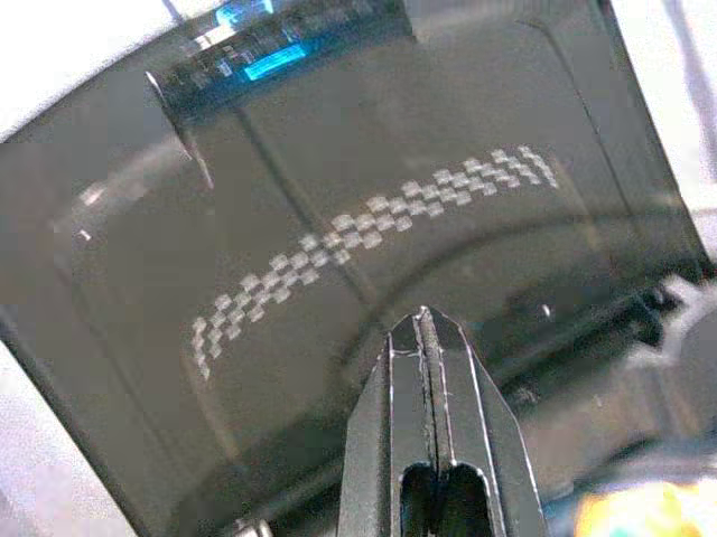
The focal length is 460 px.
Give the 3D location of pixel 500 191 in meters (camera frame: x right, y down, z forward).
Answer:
(0.092, -0.050, 0.305)

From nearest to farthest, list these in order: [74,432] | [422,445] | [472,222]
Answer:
[422,445]
[74,432]
[472,222]

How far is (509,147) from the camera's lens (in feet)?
0.98

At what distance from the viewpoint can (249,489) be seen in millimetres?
289

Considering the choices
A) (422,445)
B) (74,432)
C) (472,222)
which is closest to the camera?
(422,445)

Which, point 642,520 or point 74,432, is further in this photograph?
point 642,520

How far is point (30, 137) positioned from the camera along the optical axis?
24.2 centimetres

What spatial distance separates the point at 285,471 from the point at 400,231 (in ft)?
0.57

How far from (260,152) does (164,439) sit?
180mm

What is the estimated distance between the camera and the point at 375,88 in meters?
0.27

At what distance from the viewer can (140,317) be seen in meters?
0.26

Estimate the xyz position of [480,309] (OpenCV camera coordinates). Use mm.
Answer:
(83, 31, 320)

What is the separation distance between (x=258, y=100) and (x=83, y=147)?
0.10m

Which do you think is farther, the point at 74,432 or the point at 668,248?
the point at 668,248

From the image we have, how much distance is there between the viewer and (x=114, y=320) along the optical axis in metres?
0.26

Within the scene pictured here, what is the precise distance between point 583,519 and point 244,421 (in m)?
0.28

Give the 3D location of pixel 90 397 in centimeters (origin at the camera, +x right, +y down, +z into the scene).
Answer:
(-15.5, 7.5, 25.5)

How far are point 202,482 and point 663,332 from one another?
31.9cm

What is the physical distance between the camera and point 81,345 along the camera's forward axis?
252mm

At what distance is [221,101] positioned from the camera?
25.7 centimetres

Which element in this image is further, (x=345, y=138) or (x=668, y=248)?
(x=668, y=248)

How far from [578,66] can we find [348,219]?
18.4 centimetres

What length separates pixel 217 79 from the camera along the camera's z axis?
256mm
